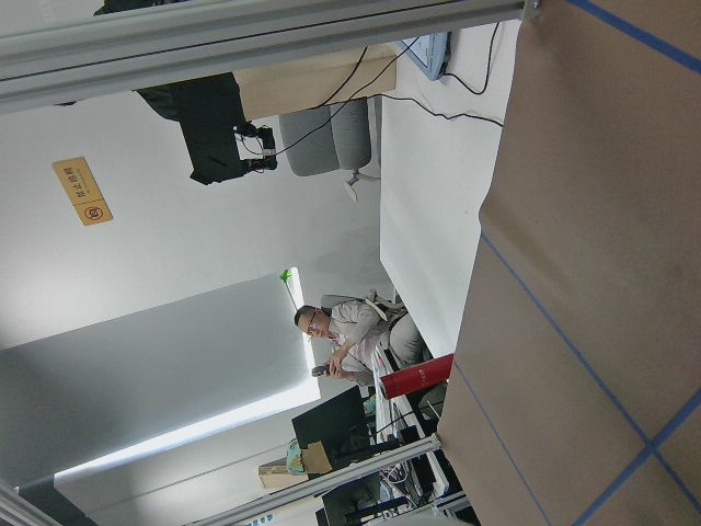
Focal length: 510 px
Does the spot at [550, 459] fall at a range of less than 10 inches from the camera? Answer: nope
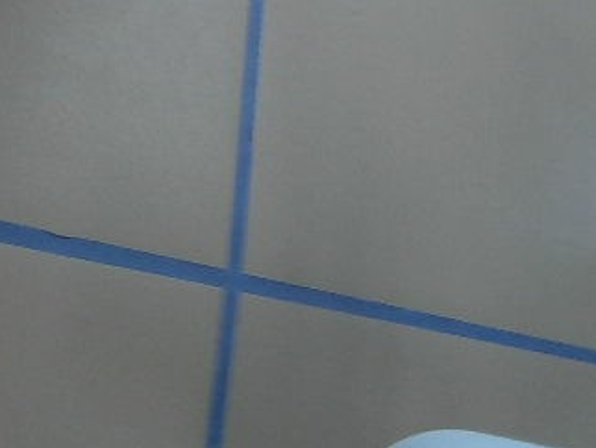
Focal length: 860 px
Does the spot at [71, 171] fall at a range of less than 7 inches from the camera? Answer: nope
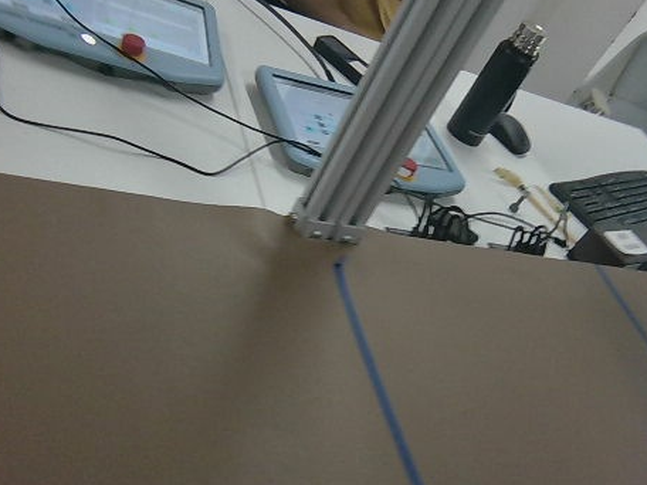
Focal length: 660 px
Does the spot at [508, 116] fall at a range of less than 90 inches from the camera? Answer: yep
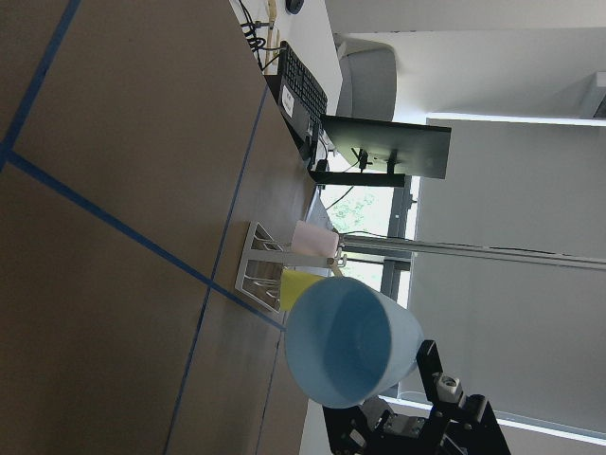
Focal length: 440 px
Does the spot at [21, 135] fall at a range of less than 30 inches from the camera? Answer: yep
